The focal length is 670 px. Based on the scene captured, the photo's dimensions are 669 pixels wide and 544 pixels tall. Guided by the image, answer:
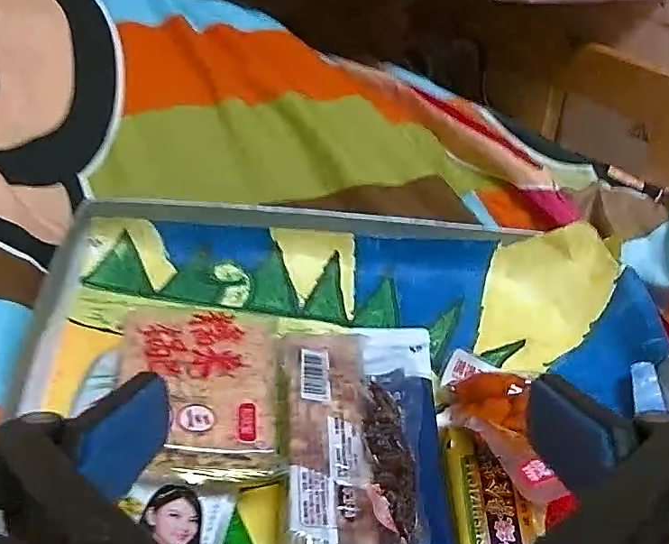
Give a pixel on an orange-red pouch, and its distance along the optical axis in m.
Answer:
[492, 407], 0.323 m

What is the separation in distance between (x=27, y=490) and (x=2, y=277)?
1.004 feet

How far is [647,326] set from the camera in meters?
0.38

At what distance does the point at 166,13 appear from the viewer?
495 millimetres

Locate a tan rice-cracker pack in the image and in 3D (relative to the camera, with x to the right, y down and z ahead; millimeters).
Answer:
(198, 388), at (-61, 53, 296)

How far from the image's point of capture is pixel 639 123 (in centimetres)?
58.2

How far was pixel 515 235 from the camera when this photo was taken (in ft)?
1.45

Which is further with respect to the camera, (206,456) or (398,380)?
(398,380)

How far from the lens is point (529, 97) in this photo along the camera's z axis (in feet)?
2.34

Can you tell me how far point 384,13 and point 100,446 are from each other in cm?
75.7

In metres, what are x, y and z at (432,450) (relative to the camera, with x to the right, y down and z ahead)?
(0.048, 0.090, 0.325)

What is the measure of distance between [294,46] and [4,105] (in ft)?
0.77

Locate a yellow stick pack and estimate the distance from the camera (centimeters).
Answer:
[469,506], 30.1 centimeters

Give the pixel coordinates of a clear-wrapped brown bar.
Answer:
(353, 460)

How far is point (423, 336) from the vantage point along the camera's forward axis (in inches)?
15.40

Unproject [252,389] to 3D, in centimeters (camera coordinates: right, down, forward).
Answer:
(-3.7, 5.4, 30.3)

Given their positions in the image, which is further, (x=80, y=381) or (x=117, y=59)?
(x=117, y=59)

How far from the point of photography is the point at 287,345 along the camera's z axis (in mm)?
345

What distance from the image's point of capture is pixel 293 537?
0.26 metres

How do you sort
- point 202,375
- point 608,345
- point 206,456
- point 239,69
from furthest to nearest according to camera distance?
1. point 239,69
2. point 608,345
3. point 202,375
4. point 206,456

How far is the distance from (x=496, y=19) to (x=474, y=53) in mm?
52
